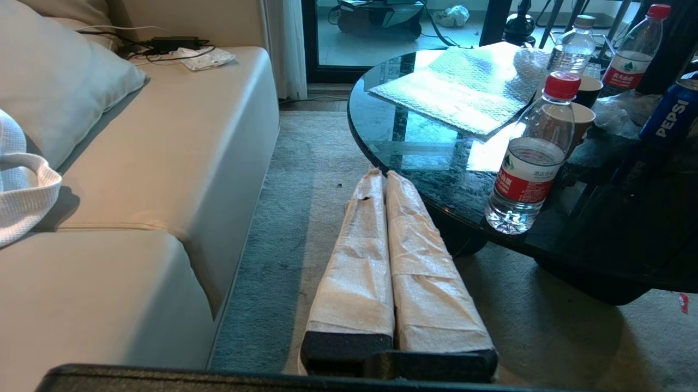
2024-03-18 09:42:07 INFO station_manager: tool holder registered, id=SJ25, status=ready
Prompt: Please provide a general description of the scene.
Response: The photo shows an indoor seating area with a pale sofa on the left and a dark, glossy round table on the right. Drinks and a silvery sheet of packaging are on the table. The gripper's two jaws, wrapped in light-coloured tape, extend forward above a rug.

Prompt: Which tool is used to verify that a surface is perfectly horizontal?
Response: A spirit level

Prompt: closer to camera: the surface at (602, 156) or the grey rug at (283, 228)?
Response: The surface at (602, 156) is nearer the lens.

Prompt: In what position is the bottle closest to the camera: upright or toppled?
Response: Upright

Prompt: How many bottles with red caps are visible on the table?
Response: Two bottles

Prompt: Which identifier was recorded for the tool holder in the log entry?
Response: SJ25

